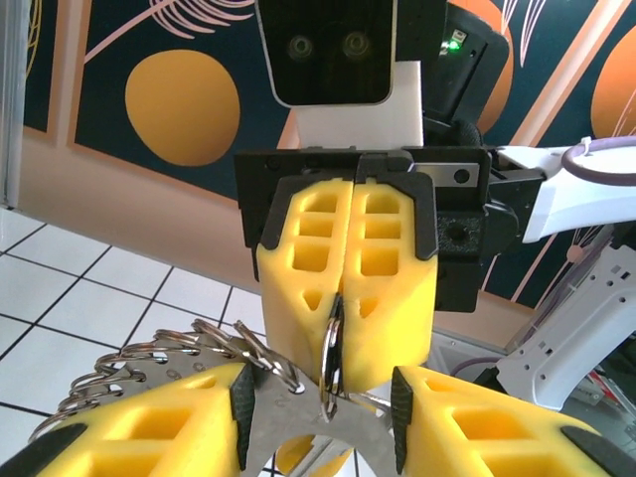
What's the camera's distance to point 224,172? Report lengths in m. Use a full sentence.
The distance from the camera to point 224,172 is 0.655 meters.
What's the camera's distance to point 268,316? Report lengths in m. Use a full sentence.
The distance from the camera to point 268,316 is 0.114 meters.
What's the camera's distance to point 90,237? Report lengths in m. Use a full sentence.
The distance from the camera to point 90,237 is 0.632 meters.
What's the camera's distance to point 420,218? Report lengths in m. Use a full sentence.
The distance from the camera to point 420,218 is 0.116 meters.
What's the camera's distance to point 604,314? Report lengths in m. Use a full sentence.
The distance from the camera to point 604,314 is 0.385 meters.
What's the camera's distance to point 597,145? Report lengths in m. Use a full sentence.
The distance from the camera to point 597,145 is 0.281 meters.
